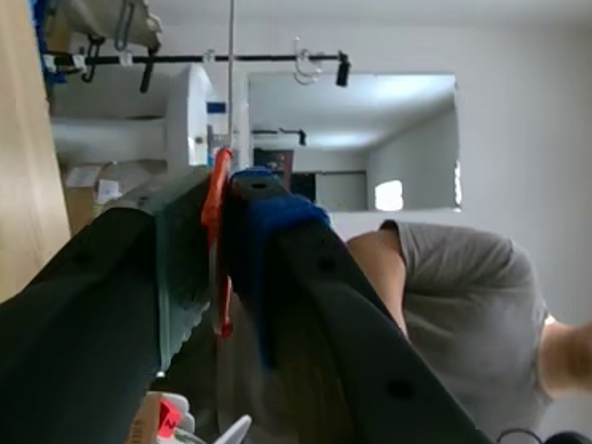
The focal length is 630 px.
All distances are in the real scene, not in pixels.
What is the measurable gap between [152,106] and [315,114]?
2.579 ft

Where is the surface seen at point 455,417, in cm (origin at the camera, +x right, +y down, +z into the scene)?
(1.6, 2.0, 6.5)

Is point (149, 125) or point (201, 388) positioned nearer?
point (201, 388)

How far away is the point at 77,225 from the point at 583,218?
200.2cm

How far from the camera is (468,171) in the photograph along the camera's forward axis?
2604 mm

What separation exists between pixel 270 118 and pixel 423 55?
2.416ft

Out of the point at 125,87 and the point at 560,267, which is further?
the point at 560,267

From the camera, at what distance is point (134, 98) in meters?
2.382

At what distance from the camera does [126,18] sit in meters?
2.013

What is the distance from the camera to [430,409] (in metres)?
0.066

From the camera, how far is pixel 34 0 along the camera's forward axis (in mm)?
1823

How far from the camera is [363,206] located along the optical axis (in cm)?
280.3

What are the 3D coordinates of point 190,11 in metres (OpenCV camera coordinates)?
(-0.411, -0.820, 2.373)

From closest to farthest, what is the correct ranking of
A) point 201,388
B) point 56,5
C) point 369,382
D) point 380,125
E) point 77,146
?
point 369,382, point 201,388, point 56,5, point 77,146, point 380,125

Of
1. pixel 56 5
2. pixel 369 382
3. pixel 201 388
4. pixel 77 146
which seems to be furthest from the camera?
pixel 77 146

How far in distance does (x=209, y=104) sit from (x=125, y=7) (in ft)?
1.918

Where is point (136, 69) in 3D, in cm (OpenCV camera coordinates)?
(-61.6, -58.8, 235.8)

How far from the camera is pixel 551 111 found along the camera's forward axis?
8.556 ft

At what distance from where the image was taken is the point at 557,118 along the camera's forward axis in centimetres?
261.0

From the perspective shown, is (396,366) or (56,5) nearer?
(396,366)

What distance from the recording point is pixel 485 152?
2.604 metres

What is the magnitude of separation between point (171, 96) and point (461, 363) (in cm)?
155.1

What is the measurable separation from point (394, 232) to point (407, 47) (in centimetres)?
178.2
